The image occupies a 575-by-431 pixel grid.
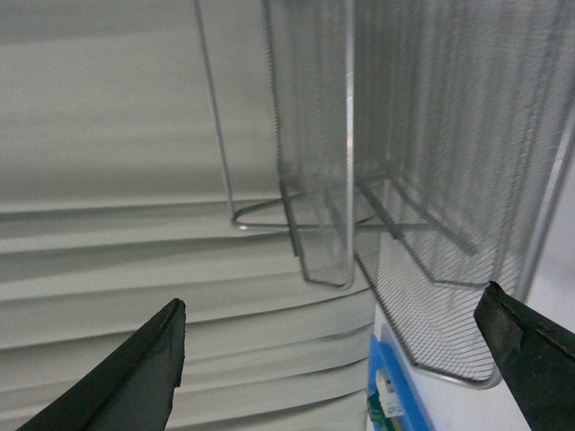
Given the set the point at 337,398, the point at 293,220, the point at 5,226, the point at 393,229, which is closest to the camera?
the point at 393,229

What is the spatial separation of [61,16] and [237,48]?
0.715ft

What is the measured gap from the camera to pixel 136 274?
0.612m

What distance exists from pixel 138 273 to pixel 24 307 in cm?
20.2

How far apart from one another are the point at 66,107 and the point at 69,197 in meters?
0.136

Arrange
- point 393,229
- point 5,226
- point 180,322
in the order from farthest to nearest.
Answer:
point 5,226
point 393,229
point 180,322

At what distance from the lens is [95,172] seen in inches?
21.05

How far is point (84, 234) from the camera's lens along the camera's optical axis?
57.0 centimetres

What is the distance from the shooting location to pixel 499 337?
91 mm

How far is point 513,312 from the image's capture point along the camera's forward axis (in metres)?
0.085

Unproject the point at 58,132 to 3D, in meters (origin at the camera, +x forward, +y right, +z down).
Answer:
(0.501, -0.324, -0.124)

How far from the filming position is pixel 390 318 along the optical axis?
273mm

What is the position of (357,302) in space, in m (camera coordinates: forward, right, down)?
(0.752, 0.146, 0.173)

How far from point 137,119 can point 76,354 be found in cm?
46.6

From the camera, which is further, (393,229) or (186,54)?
(186,54)

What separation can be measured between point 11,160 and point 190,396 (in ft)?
1.893

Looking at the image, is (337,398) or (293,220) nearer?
(293,220)

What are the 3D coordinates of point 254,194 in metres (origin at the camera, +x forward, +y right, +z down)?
(0.591, -0.055, -0.042)

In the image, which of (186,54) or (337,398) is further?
(337,398)

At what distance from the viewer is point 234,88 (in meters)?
0.518

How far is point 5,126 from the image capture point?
484 mm

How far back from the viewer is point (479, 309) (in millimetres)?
99

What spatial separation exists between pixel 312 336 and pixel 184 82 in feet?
1.802
